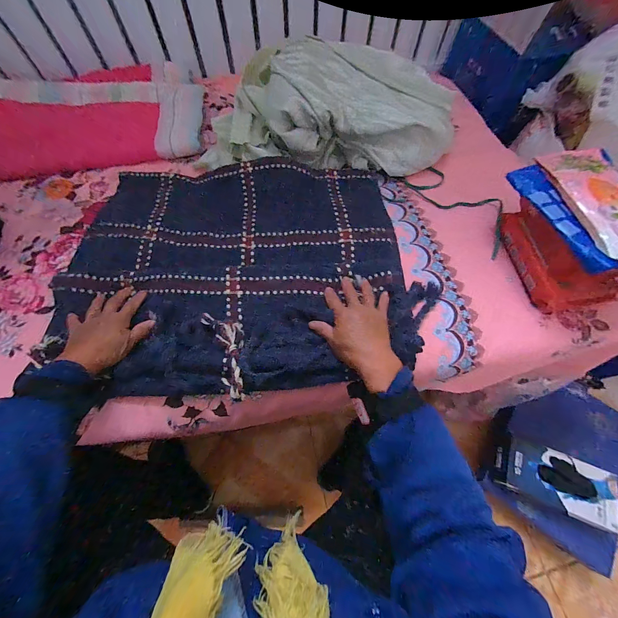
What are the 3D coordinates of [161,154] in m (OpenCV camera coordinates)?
(-0.336, -0.354, 0.615)

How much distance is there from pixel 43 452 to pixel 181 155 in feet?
2.004

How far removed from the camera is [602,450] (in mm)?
701

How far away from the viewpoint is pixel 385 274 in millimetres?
458

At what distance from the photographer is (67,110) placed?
659 millimetres

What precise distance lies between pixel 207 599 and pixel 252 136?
0.693 metres

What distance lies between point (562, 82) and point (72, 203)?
3.785 feet

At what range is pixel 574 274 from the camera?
0.420 m

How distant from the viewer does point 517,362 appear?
52.5 centimetres

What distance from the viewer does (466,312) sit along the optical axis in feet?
1.489

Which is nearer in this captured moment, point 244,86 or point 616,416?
point 244,86

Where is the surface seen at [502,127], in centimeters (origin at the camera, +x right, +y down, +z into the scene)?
(57.4, -53.9, 80.0)

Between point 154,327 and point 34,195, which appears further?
point 34,195

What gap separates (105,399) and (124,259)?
243mm

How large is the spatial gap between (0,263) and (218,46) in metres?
0.770

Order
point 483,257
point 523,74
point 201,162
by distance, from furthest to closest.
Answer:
point 523,74 > point 201,162 > point 483,257

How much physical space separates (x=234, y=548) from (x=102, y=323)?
0.366 m

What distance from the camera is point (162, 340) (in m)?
0.411

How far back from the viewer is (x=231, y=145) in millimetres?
570

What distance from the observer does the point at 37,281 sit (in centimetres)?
47.1

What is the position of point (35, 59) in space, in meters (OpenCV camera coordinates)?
(-0.696, -0.635, 0.685)

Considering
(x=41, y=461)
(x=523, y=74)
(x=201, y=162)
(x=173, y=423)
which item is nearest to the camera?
(x=41, y=461)
